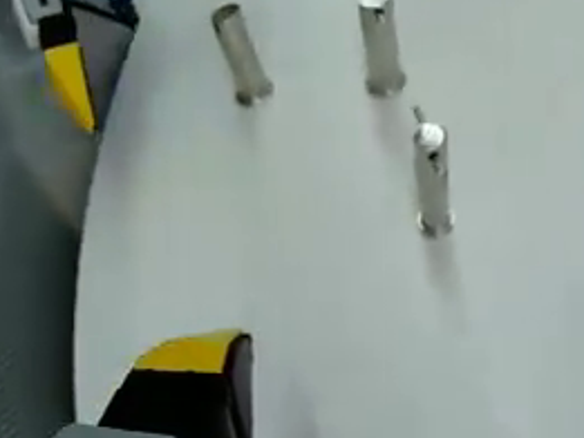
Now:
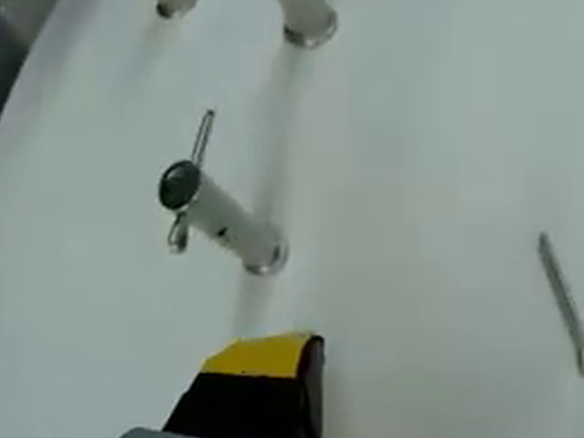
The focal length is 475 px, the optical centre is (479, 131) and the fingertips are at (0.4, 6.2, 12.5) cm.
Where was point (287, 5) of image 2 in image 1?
[371, 64]
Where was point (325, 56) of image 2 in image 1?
[404, 99]
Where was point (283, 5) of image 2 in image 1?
[367, 64]
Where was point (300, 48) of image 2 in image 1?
[384, 98]
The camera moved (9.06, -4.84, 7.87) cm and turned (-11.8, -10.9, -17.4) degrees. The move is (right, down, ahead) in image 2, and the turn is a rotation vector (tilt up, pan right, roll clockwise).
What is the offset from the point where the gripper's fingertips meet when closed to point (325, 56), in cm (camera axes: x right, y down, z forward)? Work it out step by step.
In image 1: (404, 99)
Lens distortion: small
Without the rotation = (404, 99) rotated by (11.8, 10.9, 17.4) degrees = (521, -8)
Parallax in x = 521 - 325 = 196 px
Pixels from centre = 521 - 479 = 42 px
Depth = (focal length · move right - pixels from centre · move ahead) / parallax = (475 · 9.06 - 42 · 7.87) / 196 = (4303.5 - 330.54) / 196 = 3972.96 / 196 = 20.3 cm
Right of the camera ≈ -6.9 cm
Down from the camera ≈ -3.3 cm
From the fingertips = (right, down, depth) - fingertips = (-6.9, -3.3, 20.3) - (0.4, 6.2, 12.5) = (-7.3, -9.5, 7.8) cm
If I closed now, would that point be between the fingertips? no
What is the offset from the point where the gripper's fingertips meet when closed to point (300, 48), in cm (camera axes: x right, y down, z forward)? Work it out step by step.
In image 1: (384, 98)
Lens distortion: large, but it mostly cancels out here
Without the rotation = (384, 98) rotated by (11.8, 10.9, 17.4) degrees = (502, -15)
Parallax in x = 502 - 300 = 202 px
Pixels from centre = 502 - 479 = 23 px
Depth = (focal length · move right - pixels from centre · move ahead) / parallax = (475 · 9.06 - 23 · 7.87) / 202 = (4303.5 - 181.01) / 202 = 4122.49 / 202 = 20.4 cm
Right of the camera ≈ -8.2 cm
Down from the camera ≈ -3.8 cm
From the fingertips = (right, down, depth) - fingertips = (-8.2, -3.8, 20.4) - (0.4, 6.2, 12.5) = (-8.6, -10.0, 7.9) cm
If I closed now, would that point be between the fingertips? no
